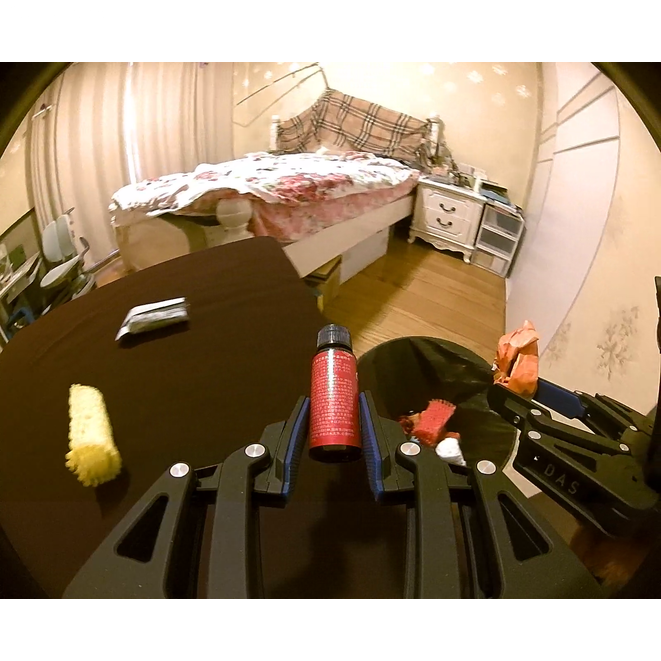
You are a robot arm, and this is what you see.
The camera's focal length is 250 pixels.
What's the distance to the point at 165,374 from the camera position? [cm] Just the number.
19.0
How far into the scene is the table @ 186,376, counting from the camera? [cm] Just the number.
19.0
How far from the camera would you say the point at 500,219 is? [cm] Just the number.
135.2
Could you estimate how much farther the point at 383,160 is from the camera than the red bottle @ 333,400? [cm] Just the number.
126.0
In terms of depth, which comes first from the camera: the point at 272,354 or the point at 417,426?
point at 272,354
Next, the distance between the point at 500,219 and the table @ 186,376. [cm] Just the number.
197.5
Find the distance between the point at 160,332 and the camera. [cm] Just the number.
22.7
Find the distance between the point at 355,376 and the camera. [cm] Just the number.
12.0
